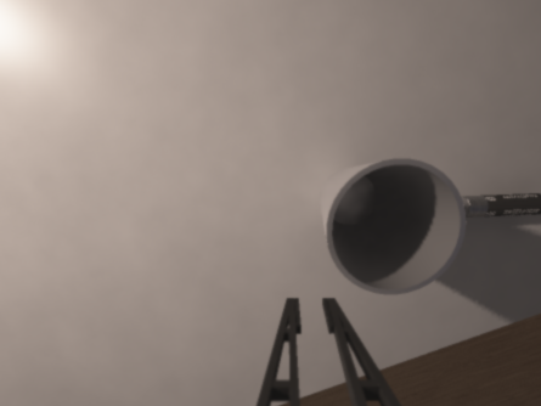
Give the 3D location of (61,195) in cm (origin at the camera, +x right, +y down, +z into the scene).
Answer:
(-17.4, -0.6, 26.9)

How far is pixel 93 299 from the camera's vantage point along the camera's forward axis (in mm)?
284

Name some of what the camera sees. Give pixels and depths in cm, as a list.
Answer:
- battery (505,204): 24.3 cm
- cup (392,224): 22.3 cm

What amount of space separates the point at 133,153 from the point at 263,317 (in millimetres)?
183

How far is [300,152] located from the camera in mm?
258

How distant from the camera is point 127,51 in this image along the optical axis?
0.25 meters

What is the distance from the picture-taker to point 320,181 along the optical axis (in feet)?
0.86

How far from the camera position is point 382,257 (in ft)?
0.65

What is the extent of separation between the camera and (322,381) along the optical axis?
11.55 inches

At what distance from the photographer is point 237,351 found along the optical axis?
0.951 feet

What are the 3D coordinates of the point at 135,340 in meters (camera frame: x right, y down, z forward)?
(-0.125, 0.129, 0.290)

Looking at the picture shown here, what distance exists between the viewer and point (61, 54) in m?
0.25
